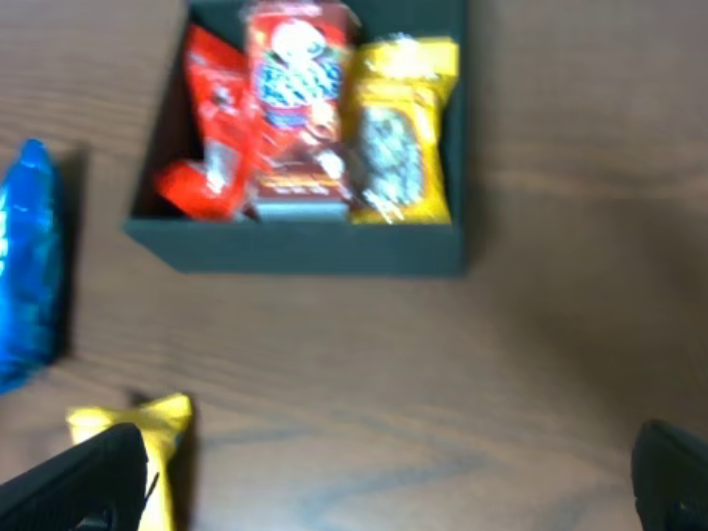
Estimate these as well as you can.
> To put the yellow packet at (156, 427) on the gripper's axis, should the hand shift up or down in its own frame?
Down.
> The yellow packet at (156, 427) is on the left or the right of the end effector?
Left.
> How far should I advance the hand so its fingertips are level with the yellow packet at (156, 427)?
6.6in.
